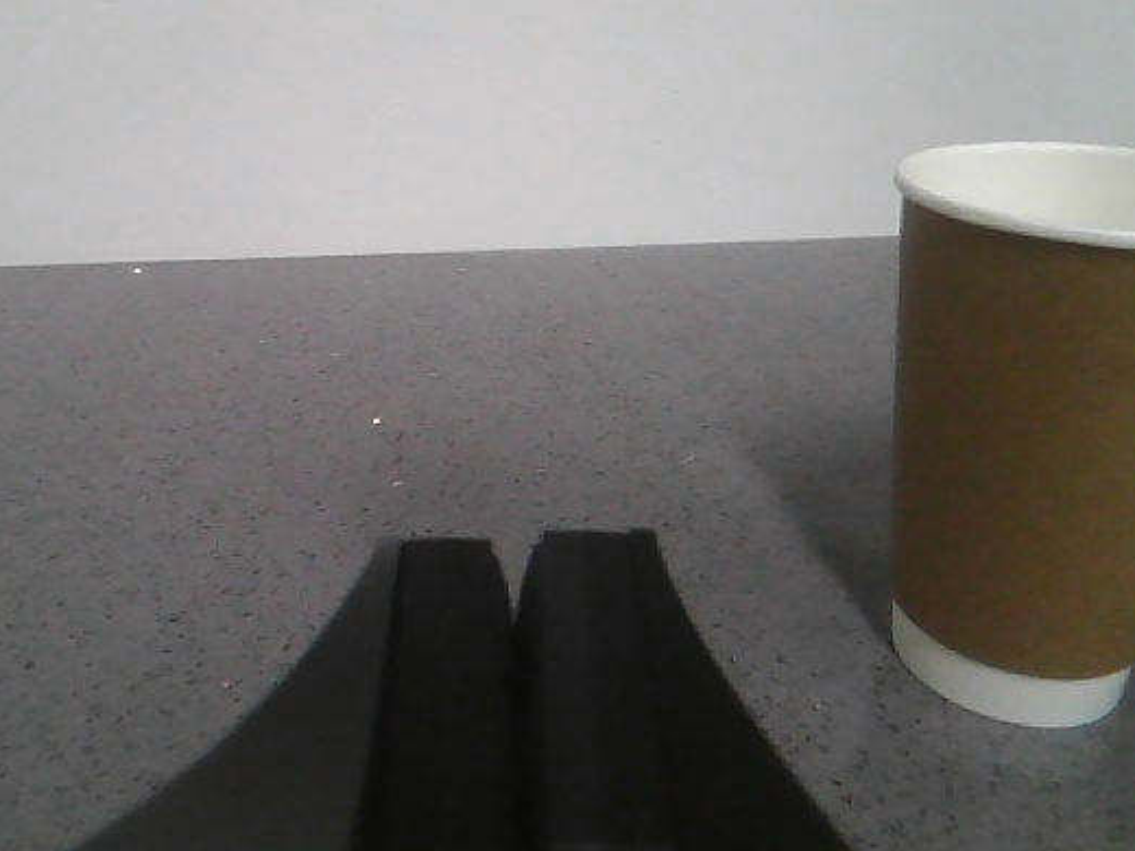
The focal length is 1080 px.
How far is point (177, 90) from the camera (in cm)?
59.5
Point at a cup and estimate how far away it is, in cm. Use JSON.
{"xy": [1055, 430], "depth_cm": 23.6}
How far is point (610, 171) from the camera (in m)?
0.64
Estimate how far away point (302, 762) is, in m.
0.07
